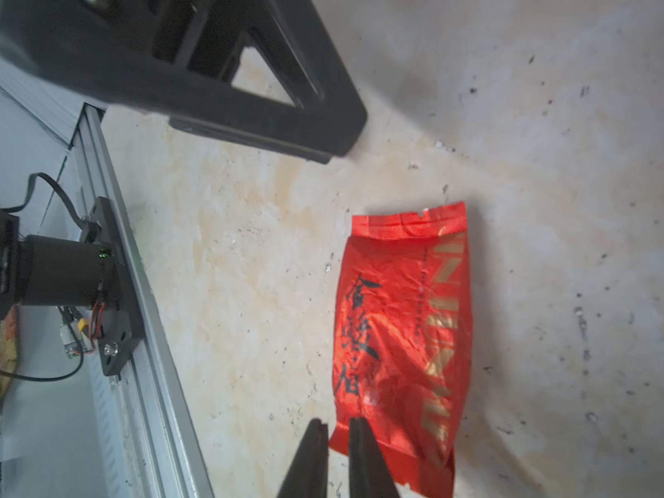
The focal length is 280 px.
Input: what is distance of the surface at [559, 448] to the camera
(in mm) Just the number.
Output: 89
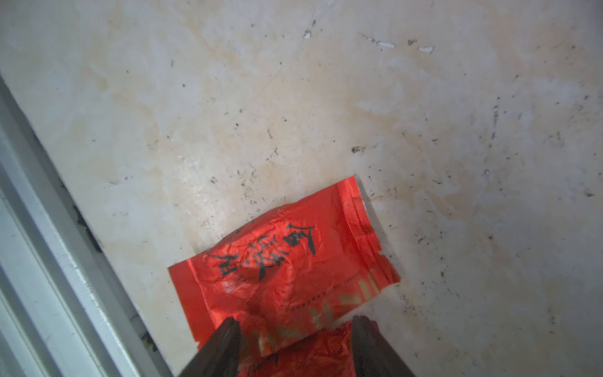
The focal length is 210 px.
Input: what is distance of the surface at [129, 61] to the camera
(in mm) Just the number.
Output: 117
